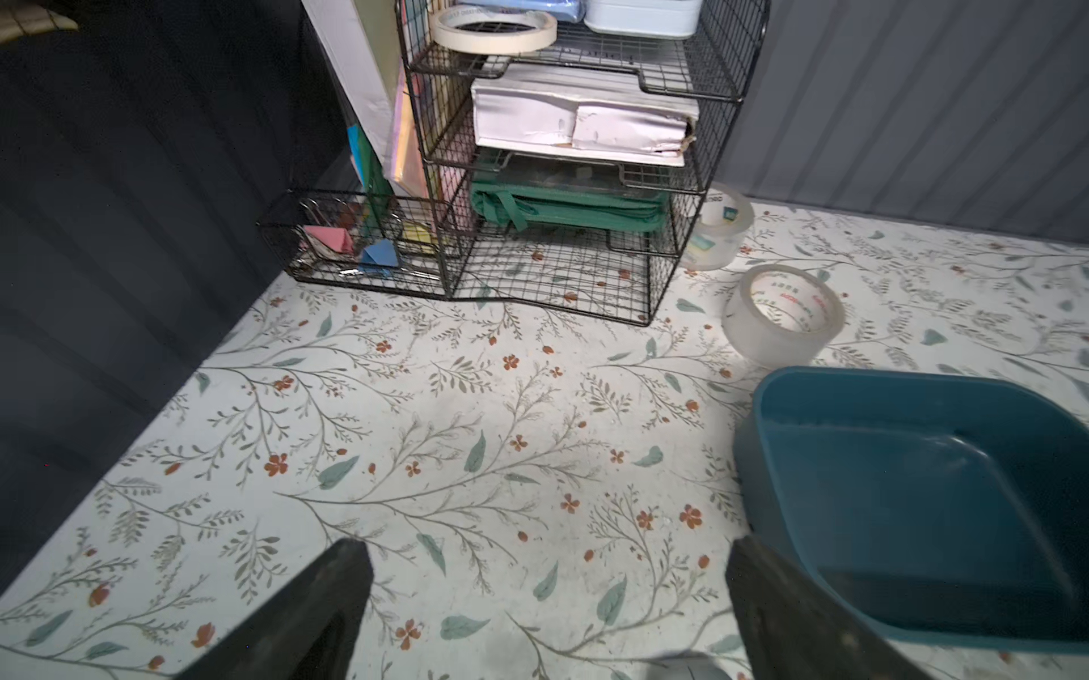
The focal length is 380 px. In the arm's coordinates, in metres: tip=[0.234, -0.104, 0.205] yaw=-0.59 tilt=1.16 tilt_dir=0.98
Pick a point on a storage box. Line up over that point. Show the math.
Storage box: pixel (919, 489)
Where the gripper would land: (539, 629)
Error right in the picture ≈ 0.304 m
Error up in the picture ≈ 0.085 m
Picture right, in the arm's axes = (cos(yaw), sin(yaw)) = (cos(-0.59), sin(-0.59)) = (0.831, -0.556)
Picture up, in the arm's axes = (-sin(yaw), cos(yaw)) = (0.556, 0.831)
Move = error right × picture right + error up × picture up = 0.304 × (0.831, -0.556) + 0.085 × (0.556, 0.831) = (0.300, -0.098) m
Goal = tip + move = (0.234, -0.104) + (0.300, -0.098) = (0.534, -0.202) m
Length of the move = √(0.300² + (-0.098)²) = 0.316 m
Already lined up (within 0.02 m)? 0.316 ≥ 0.02, so no
